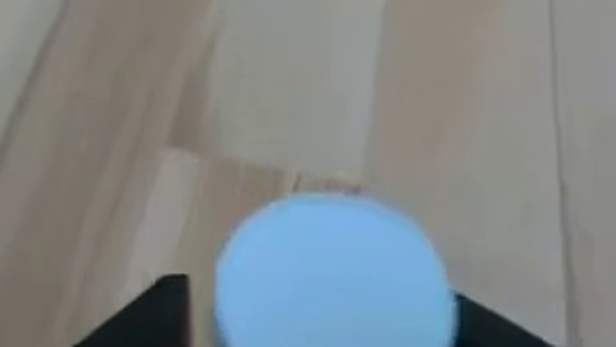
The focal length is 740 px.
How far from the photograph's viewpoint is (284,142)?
0.17 meters

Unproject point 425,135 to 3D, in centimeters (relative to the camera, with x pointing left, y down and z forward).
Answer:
(-2.6, -0.9, 17.3)

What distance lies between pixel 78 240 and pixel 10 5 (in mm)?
69

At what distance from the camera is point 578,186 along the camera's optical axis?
0.17 m

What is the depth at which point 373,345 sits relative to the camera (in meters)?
0.08

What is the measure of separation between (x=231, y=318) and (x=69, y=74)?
0.11m

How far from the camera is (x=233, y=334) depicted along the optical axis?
0.08 metres

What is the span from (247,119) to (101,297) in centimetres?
5.3

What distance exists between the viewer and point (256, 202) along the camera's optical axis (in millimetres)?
157

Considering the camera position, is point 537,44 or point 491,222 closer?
point 491,222

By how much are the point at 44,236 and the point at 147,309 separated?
2.54 inches

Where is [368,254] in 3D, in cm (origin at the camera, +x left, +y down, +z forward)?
(-0.6, 0.9, 8.3)

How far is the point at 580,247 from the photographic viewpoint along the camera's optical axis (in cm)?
16.3

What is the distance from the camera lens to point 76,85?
16.6cm

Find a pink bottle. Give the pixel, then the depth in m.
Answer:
(325,329), 0.077 m

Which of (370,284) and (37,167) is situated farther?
(37,167)

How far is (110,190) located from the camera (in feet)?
0.50
